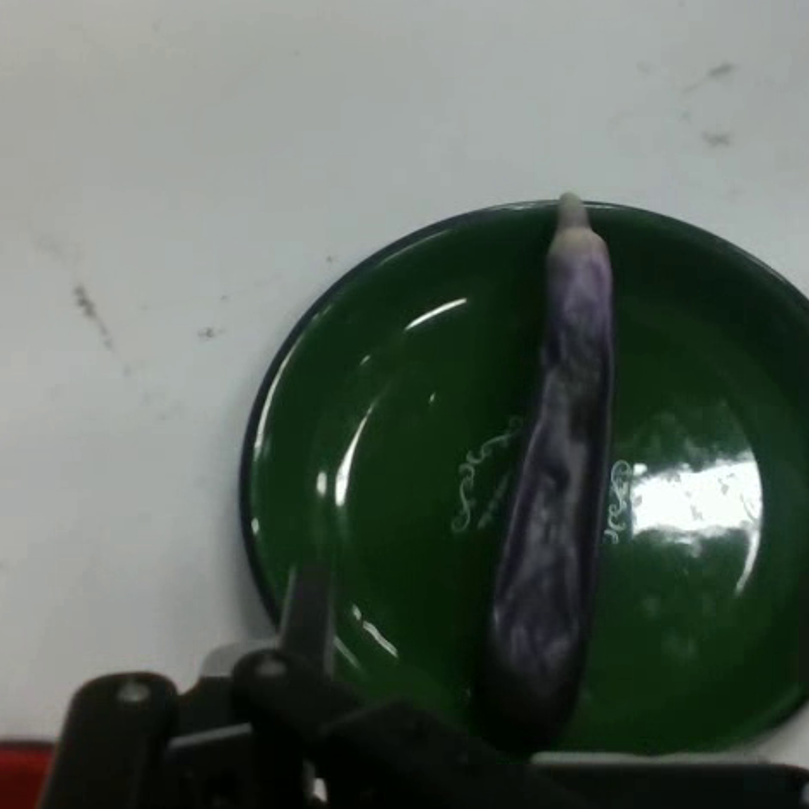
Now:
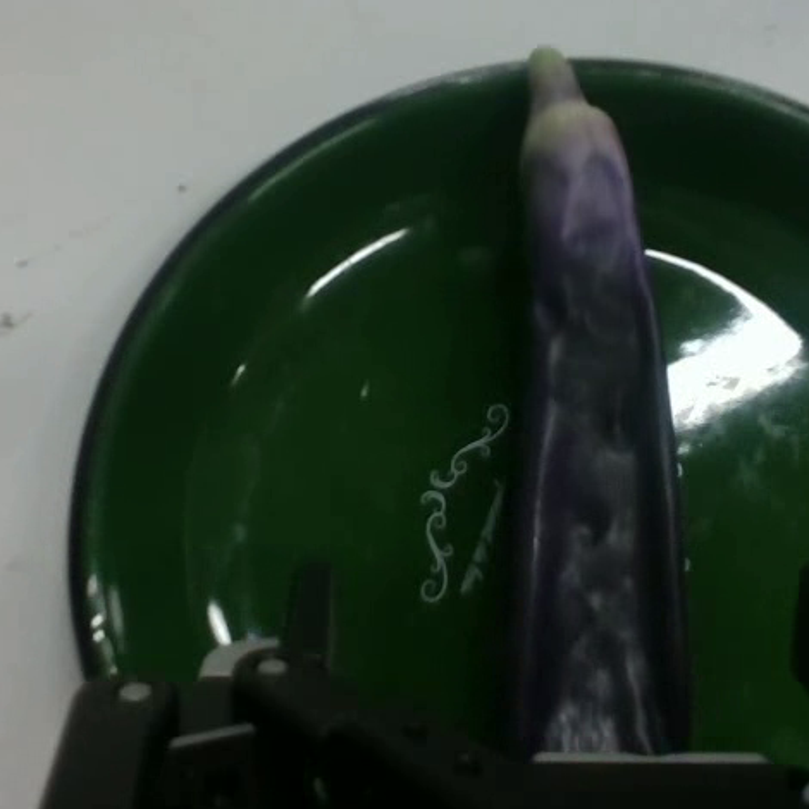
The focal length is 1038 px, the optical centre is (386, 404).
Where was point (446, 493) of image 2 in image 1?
[475, 466]
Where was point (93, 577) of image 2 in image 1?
[253, 484]
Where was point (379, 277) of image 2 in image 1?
[450, 326]
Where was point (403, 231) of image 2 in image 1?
[467, 298]
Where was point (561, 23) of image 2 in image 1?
[594, 172]
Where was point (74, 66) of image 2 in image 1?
[267, 174]
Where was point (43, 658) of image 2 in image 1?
[212, 539]
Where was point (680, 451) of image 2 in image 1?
[632, 453]
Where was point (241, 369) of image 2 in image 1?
[355, 374]
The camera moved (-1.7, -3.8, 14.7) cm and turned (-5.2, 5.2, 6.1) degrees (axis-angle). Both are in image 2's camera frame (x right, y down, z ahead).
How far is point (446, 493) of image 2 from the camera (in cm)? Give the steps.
Match in image 1: (475, 466)
Lens distortion: small
With the camera's turn undone = (475, 466) rotated by (5.2, -5.2, -6.1) degrees = (382, 367)
Parallax in y = 367 - 493 = -126 px
Pixels from centre = 367 - 404 = -37 px
Depth = (focal length * move down - pixels from centre * move ahead) / parallax = (1038 * (-3.8) - (-37) * 14.7) / (-126) = (-3944.4 - (-543.9)) / (-126) = -3400.5 / (-126) = 27.0 cm
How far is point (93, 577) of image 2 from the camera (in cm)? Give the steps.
Match in image 1: (253, 484)
Lens distortion: small
With the camera's turn undone = (253, 484) rotated by (5.2, -5.2, -6.1) degrees = (161, 409)
Parallax in y = 409 - 577 = -168 px
Pixels from centre = 409 - 404 = 5 px
Depth = (focal length * move down - pixels from centre * move ahead) / parallax = (1038 * (-3.8) - 5 * 14.7) / (-168) = (-3944.4 - 73.5) / (-168) = -4017.9 / (-168) = 23.9 cm
